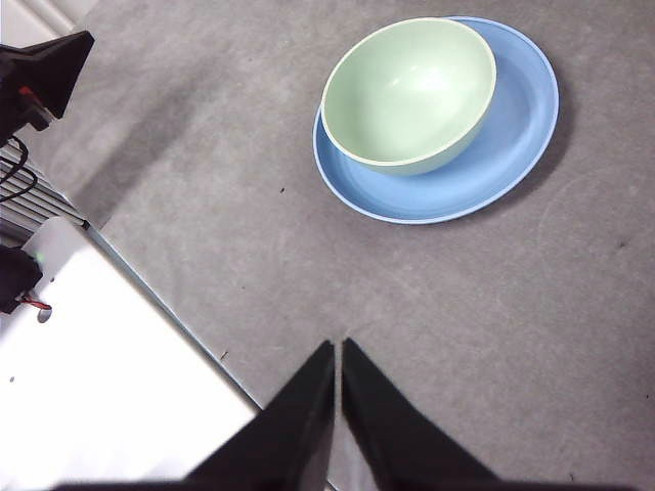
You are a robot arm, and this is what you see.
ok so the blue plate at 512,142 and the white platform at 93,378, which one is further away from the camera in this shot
The white platform.

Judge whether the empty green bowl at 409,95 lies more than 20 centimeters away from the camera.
Yep.

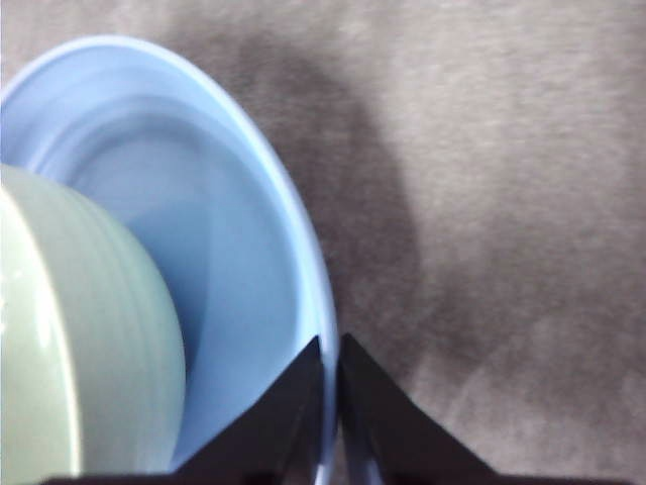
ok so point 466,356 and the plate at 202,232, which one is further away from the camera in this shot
The plate at 202,232.

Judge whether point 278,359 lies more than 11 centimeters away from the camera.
Yep.

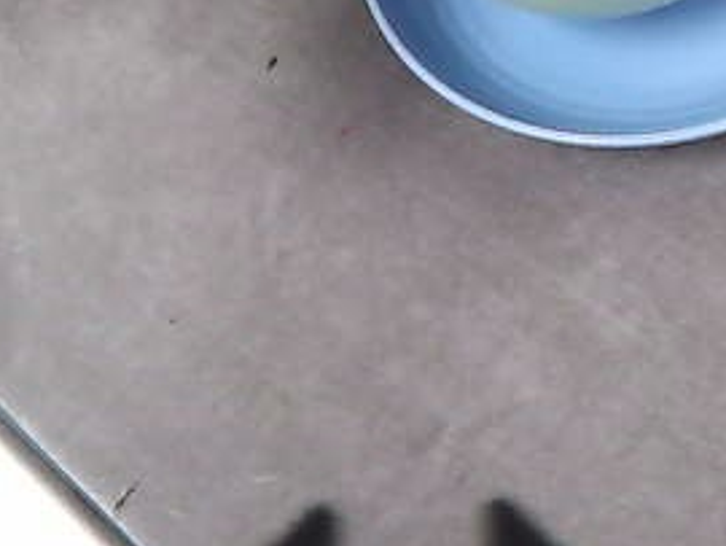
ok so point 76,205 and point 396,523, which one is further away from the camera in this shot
Point 76,205.

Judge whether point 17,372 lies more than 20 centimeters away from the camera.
Yep.

